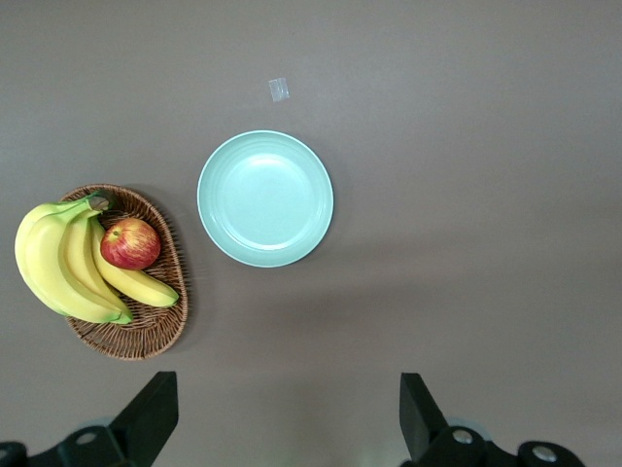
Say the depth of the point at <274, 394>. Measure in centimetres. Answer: 63.2
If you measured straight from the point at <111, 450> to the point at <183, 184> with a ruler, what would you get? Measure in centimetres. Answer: 51.2
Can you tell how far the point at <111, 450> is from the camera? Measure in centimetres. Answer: 9.7
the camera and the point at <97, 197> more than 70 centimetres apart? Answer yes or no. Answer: No
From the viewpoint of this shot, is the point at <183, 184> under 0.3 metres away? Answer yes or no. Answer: No
